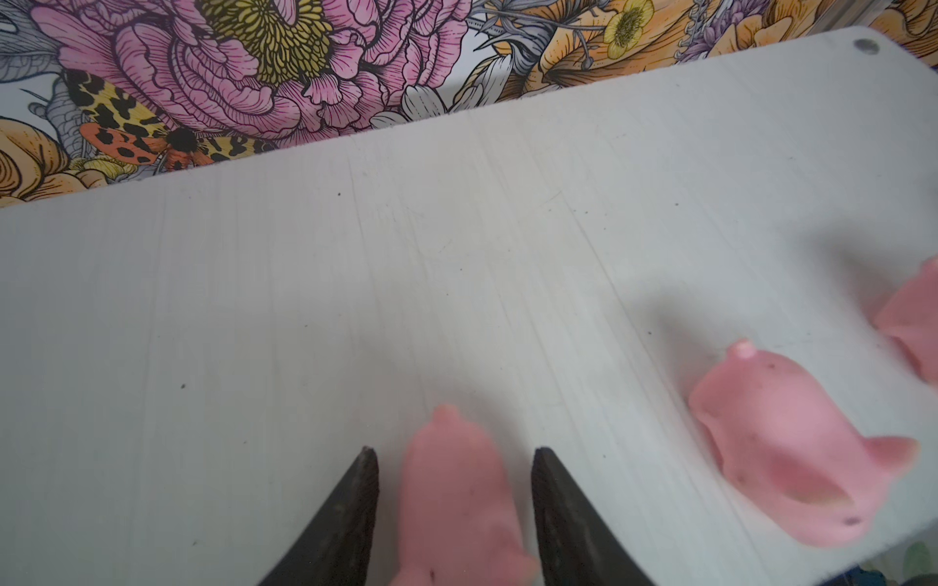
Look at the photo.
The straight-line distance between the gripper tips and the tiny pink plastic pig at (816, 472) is 0.09 meters.
